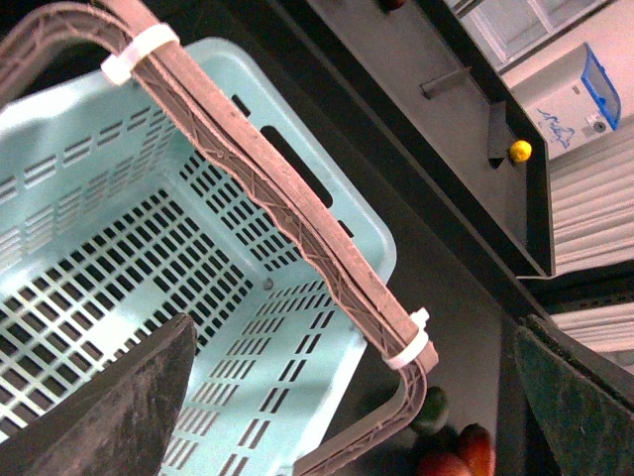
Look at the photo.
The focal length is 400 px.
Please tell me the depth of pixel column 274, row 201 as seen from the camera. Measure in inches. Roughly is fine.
About 8in.
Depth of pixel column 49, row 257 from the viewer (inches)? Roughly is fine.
About 15in.
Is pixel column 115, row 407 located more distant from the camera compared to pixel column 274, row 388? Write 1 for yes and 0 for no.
0
